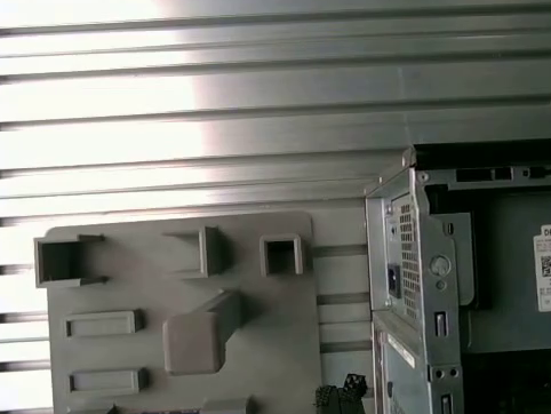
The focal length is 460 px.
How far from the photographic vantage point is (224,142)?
0.39 m

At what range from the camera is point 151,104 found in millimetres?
394

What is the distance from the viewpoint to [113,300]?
375mm

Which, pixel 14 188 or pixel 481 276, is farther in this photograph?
pixel 14 188

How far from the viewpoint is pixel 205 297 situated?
37.1cm

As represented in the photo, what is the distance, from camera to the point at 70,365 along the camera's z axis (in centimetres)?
37.1

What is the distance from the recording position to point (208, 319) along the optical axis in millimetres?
233

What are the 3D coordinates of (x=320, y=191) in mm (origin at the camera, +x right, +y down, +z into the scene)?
(38, -13, 380)

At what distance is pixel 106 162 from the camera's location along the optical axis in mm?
392

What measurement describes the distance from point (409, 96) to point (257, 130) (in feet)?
0.43

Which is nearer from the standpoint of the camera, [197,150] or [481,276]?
[481,276]

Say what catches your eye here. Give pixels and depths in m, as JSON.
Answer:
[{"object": "grey fixture plate", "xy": [278, 326], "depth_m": 0.366}]

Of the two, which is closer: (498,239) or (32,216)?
(498,239)

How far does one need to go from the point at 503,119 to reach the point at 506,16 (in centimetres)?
9.0

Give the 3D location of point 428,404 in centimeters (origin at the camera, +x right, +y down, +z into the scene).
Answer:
(7.0, 9.1, 20.0)

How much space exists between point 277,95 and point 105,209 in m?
0.17

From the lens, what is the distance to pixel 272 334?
1.201 ft

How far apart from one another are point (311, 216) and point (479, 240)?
180mm
